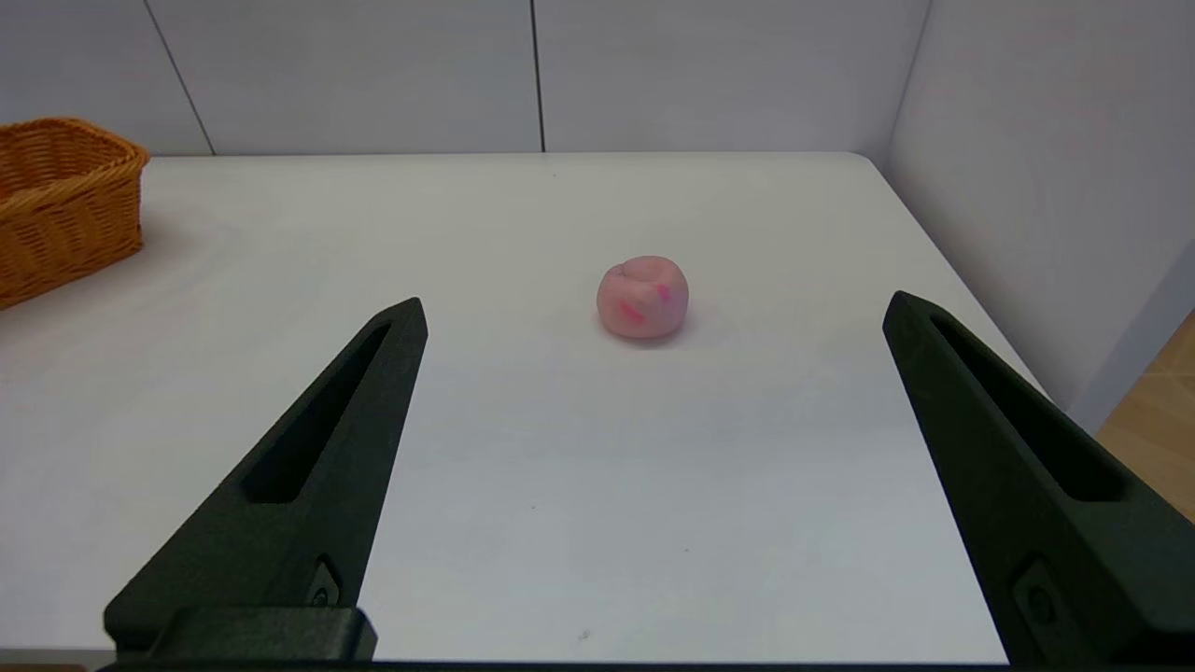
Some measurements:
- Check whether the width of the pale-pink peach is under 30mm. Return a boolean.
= False
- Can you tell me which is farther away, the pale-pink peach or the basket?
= basket
